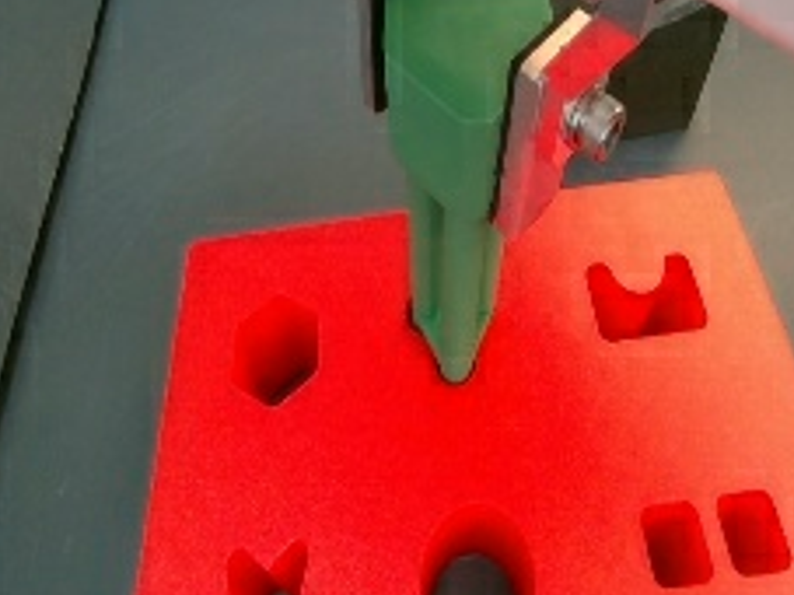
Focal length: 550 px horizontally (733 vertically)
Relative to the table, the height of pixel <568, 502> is 5.0 cm.
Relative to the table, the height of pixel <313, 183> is 0.0 cm.
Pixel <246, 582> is 3.9 cm above the table.
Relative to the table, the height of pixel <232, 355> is 5.0 cm.
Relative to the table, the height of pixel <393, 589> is 5.0 cm.
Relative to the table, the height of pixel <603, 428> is 5.0 cm.
